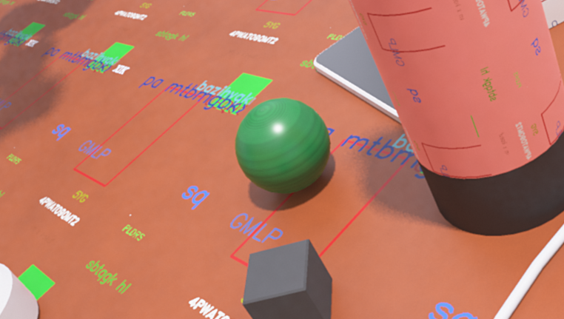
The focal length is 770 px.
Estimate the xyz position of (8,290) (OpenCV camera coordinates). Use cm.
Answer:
(-16.4, 7.8, 45.9)

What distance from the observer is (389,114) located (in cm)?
47.9

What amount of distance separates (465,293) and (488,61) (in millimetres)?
111

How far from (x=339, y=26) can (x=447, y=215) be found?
248 millimetres

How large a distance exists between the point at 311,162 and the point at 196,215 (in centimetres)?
9.6

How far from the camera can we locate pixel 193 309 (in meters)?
0.428

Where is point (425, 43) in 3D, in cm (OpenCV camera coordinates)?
(5.8, -4.7, 30.9)

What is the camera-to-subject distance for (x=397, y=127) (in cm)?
47.2

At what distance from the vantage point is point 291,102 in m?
0.445

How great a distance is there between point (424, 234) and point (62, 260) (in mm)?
254

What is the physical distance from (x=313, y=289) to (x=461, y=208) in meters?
0.081

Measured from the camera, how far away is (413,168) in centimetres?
43.8

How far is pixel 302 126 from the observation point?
43.4cm

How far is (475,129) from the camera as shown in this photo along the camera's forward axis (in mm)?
334

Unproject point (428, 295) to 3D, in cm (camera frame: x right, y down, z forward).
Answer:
(6.9, 6.5, 36.6)

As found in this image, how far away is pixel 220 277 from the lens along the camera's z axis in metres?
0.438

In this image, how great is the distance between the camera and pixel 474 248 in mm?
376
